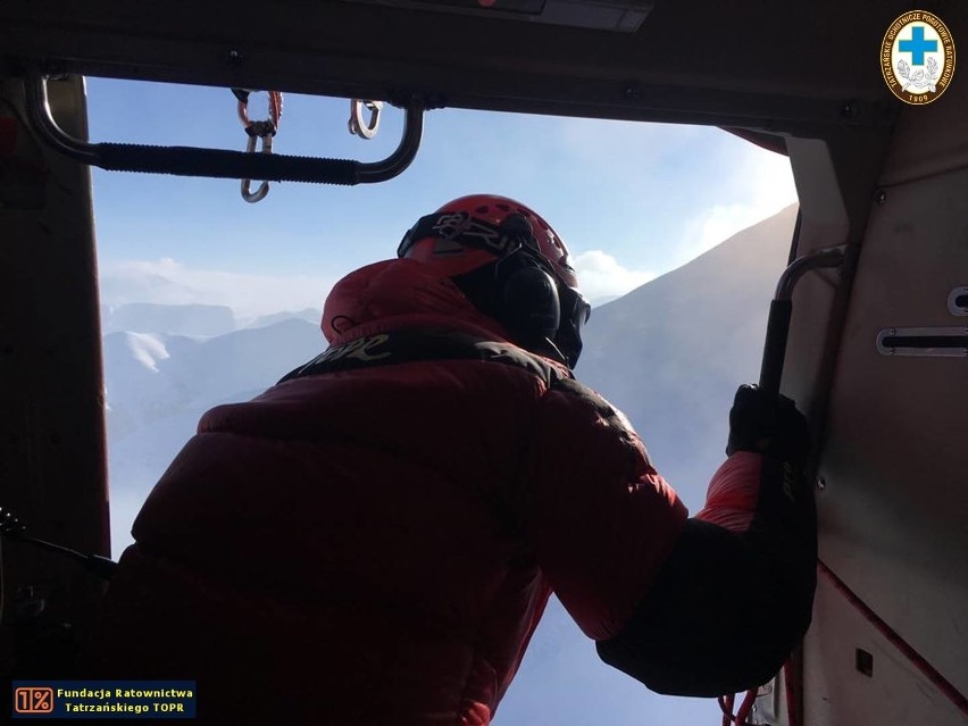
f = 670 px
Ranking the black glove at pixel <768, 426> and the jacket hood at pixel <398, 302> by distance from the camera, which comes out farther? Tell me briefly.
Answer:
The black glove, it's more distant.
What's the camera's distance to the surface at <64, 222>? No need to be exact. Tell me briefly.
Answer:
Roughly 36 inches from the viewpoint.
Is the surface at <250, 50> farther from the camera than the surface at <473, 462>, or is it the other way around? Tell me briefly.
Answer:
My answer is the surface at <250, 50>.
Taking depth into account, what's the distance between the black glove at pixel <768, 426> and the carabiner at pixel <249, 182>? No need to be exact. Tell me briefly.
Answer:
Somewhere around 31 inches.
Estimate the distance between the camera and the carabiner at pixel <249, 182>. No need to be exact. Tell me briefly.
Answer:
About 35 inches from the camera.
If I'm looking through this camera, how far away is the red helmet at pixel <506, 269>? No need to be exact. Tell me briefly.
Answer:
Maybe 35 inches.
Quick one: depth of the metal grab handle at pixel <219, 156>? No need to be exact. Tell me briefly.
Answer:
It's roughly 31 inches from the lens.
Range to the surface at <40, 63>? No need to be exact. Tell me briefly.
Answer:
Somewhere near 29 inches.
